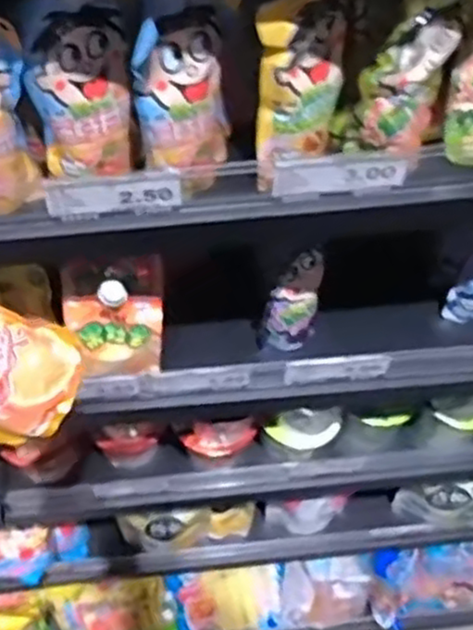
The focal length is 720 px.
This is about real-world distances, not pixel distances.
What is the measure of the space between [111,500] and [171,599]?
586mm

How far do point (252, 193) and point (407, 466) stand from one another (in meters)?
0.618

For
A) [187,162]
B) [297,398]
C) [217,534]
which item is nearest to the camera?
[187,162]

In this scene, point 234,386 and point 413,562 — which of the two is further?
point 413,562

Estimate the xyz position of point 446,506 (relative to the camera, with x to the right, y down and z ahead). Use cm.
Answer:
(33.2, 30.2, 120.4)

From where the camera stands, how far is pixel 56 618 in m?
1.382

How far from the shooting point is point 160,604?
141.0cm

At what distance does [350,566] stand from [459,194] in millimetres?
973

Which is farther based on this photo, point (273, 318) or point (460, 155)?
point (273, 318)

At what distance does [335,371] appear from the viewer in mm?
728

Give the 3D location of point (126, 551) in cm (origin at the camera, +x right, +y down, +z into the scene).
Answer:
(-18.1, 38.3, 119.3)

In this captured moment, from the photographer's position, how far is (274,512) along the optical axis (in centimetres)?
120.8

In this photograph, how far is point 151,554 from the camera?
1191 millimetres

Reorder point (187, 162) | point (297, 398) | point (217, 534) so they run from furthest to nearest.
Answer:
point (217, 534)
point (297, 398)
point (187, 162)

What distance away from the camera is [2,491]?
91.7cm

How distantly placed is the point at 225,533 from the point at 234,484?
283 millimetres

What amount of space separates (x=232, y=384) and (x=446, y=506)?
2.093ft

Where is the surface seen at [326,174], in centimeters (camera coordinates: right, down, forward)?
(6.1, -9.7, 49.7)

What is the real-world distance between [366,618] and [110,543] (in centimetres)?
60.3

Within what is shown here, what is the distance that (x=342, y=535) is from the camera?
125.1 centimetres

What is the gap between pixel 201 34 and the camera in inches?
16.43

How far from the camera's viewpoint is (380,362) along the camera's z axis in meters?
0.727

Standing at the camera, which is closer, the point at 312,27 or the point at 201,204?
the point at 312,27
